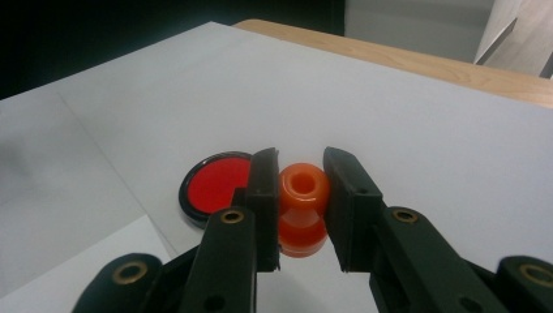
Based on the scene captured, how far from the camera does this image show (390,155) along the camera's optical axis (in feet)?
0.742

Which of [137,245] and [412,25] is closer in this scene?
[137,245]

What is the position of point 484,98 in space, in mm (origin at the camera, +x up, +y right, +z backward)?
(55, 198, -267)

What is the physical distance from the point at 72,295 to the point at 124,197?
76 millimetres

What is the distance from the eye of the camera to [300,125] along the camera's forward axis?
0.270 meters

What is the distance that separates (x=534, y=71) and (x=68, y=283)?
6.809 ft

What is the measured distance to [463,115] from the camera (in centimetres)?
25.2

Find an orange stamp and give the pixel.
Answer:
(301, 198)

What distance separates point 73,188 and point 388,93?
31.0 cm

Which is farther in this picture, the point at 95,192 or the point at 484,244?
the point at 95,192

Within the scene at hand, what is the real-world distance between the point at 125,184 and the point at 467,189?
0.263 metres

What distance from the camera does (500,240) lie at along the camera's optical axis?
16.4cm

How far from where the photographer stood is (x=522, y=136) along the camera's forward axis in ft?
0.737

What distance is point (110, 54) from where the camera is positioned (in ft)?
1.653

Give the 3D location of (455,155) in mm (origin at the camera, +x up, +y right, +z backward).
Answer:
(0, 139, -217)

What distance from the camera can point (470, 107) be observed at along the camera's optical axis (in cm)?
26.0

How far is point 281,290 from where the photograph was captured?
15.9cm

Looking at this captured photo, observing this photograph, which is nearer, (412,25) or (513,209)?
(513,209)
